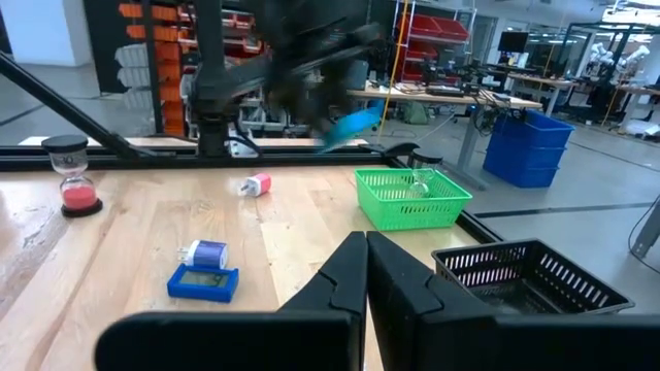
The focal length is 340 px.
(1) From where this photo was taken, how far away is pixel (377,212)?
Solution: 47 cm
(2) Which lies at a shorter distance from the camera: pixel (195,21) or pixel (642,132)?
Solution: pixel (195,21)
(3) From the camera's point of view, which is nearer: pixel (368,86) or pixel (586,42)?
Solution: pixel (368,86)
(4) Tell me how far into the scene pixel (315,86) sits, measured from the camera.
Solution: 32 cm
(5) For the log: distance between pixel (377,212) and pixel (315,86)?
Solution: 22 cm
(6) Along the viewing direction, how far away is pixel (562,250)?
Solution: 210 cm
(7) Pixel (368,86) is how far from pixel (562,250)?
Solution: 168 cm
